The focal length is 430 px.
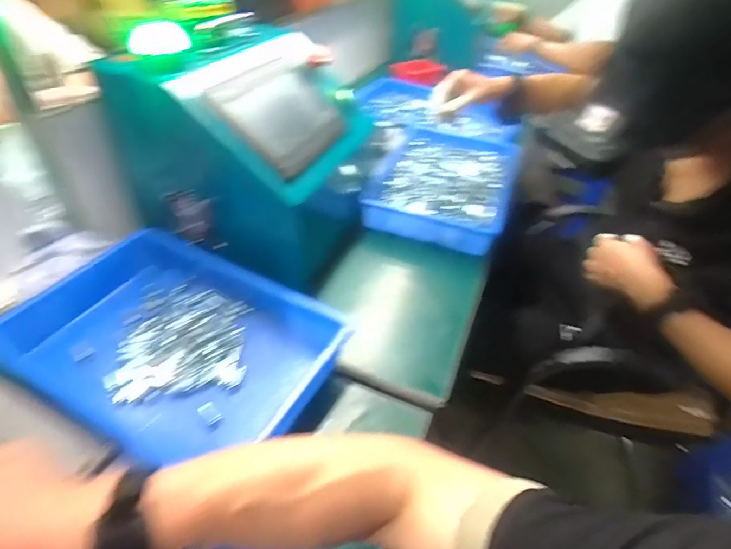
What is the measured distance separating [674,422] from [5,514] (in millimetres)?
1064

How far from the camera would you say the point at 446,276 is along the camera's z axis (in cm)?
79.8

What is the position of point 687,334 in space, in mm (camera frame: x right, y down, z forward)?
(427, 80, 567)

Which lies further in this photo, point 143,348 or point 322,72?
point 322,72

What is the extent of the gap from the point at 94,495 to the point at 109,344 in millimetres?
317

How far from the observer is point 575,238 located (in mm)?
1040

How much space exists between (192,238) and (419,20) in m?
1.21

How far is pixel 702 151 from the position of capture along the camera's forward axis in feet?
1.81

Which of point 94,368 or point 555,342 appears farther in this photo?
point 555,342

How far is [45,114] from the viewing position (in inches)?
21.99

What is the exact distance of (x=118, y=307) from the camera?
0.59 m

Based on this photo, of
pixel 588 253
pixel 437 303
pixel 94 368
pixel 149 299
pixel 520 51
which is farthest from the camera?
pixel 520 51

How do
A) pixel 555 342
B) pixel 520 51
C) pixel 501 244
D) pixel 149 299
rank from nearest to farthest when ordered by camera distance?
pixel 149 299
pixel 555 342
pixel 501 244
pixel 520 51

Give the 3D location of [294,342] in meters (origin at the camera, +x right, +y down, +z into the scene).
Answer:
(-0.092, 0.088, 0.555)

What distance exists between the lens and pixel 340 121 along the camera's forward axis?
0.67 metres

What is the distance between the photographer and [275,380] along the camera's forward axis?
523mm

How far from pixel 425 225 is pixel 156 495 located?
579 mm

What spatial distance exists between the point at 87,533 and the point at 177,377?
0.26 m

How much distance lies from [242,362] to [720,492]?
4.345ft

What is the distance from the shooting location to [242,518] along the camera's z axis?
0.954ft

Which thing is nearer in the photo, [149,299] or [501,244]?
[149,299]

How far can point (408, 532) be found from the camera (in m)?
0.29

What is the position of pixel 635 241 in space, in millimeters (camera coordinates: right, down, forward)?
(411, -51, 651)
